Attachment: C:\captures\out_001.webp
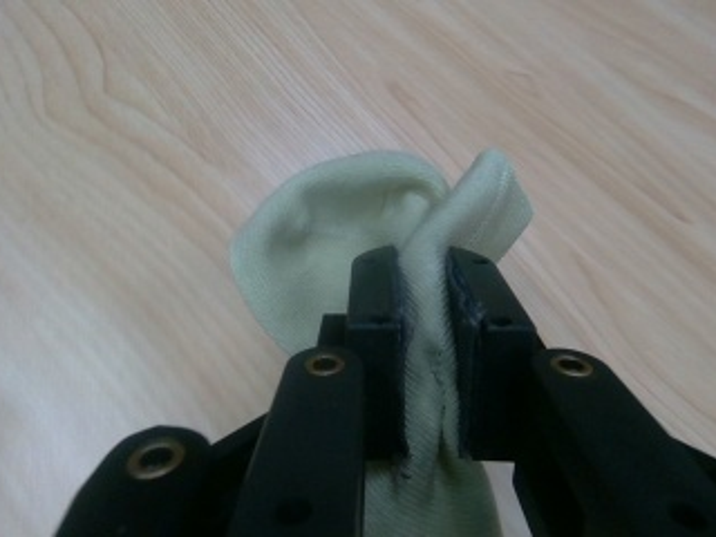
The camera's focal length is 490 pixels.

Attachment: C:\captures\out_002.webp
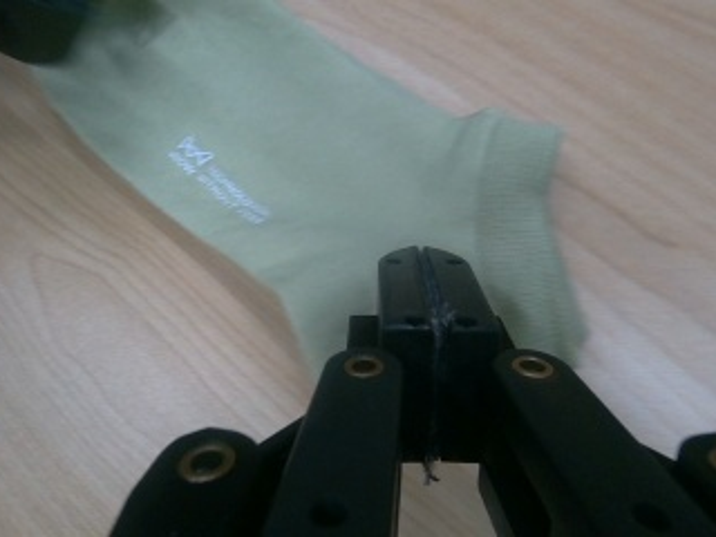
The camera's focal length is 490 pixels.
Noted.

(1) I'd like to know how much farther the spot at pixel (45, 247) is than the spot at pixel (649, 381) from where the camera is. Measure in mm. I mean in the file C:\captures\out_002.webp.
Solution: 23
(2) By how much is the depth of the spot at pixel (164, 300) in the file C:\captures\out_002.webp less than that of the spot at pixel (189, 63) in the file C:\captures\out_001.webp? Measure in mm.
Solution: 82
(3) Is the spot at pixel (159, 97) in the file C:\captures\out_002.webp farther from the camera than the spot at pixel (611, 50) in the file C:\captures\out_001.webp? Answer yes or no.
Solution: No
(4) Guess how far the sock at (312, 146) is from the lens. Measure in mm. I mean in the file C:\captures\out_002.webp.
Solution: 153
